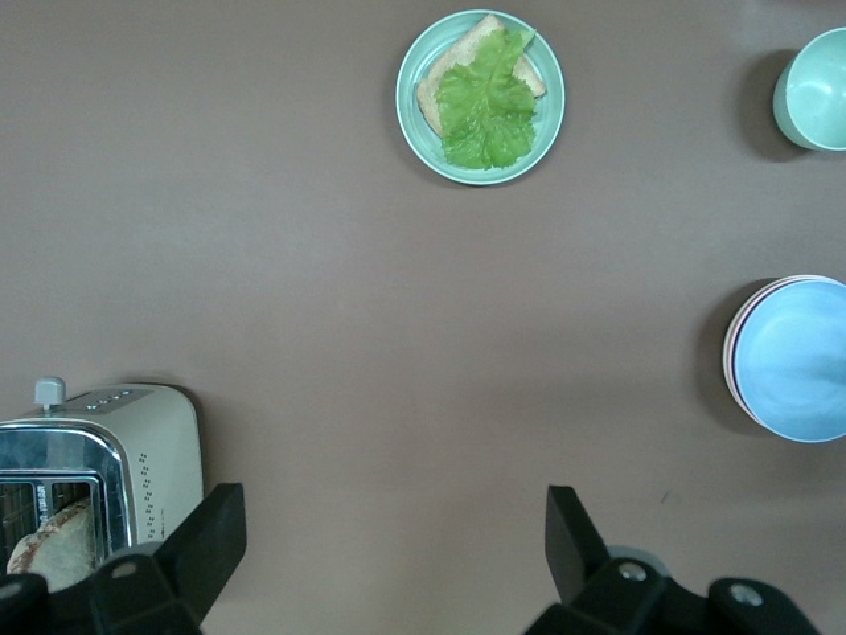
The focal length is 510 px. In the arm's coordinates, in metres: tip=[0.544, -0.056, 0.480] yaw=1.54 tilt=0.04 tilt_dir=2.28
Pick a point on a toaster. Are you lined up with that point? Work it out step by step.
Toaster: pixel (119, 446)
Where the gripper would land: (407, 351)
Gap right in the picture ≈ -0.268 m
Gap up in the picture ≈ -0.067 m
Picture right, in the arm's axes = (cos(yaw), sin(yaw)) = (cos(1.54), sin(1.54)) = (0.031, 1.000)
Picture up, in the arm's axes = (-sin(yaw), cos(yaw)) = (-1.000, 0.031)
Move = gap right × picture right + gap up × picture up = -0.268 × (0.031, 1.000) + (-0.067) × (-1.000, 0.031) = (0.059, -0.270) m
Target = tip + move = (0.544, -0.056) + (0.059, -0.270) = (0.603, -0.326) m
Distance to move = √(0.059² + (-0.270)²) = 0.276 m
Lined up (within 0.02 m)? 0.276 ≥ 0.02, so no
